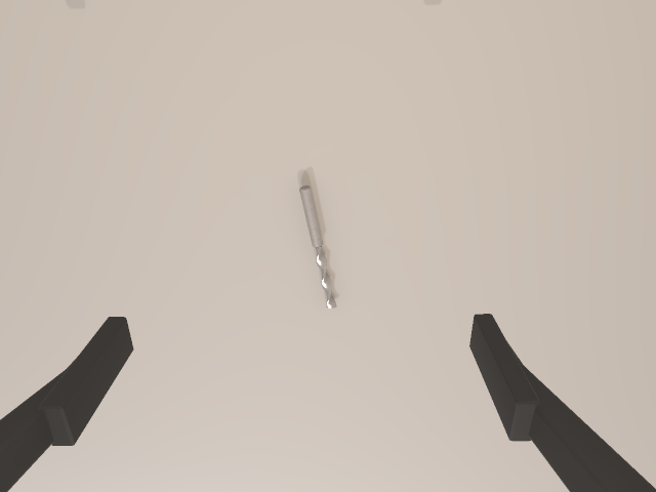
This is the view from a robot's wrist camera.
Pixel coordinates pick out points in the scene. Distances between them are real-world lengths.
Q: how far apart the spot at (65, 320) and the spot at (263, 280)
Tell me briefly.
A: Best guess: 9 centimeters.
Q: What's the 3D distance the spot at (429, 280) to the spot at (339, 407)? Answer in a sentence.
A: They're about 8 centimeters apart.
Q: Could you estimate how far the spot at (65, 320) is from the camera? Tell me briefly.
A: Roughly 21 centimeters.
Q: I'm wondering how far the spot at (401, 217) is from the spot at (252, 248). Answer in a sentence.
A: I'd say 6 centimeters.
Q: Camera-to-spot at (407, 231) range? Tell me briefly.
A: Roughly 18 centimeters.
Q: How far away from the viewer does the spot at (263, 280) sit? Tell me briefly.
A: 20 centimeters, roughly.
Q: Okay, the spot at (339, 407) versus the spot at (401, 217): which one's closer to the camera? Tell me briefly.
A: Going with the spot at (401, 217).
